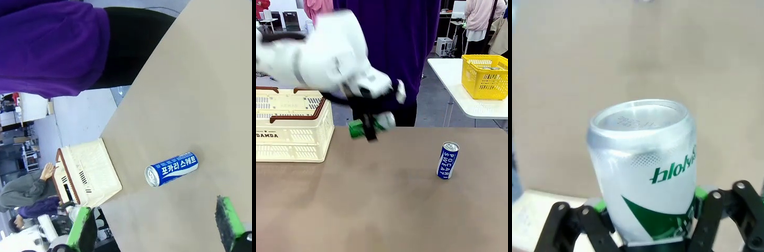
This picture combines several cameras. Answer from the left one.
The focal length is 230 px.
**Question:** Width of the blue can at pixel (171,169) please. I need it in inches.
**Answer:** About 1.9 in, judging by the image.

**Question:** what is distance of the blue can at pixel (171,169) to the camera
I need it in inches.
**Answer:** I'd estimate 20.5 in.

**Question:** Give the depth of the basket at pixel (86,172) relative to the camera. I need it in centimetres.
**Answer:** 90.4 cm, roughly.

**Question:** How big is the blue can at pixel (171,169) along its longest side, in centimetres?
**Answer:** That's around 13.9 cm.

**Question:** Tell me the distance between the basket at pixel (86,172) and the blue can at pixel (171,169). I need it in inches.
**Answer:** ~20.0 in

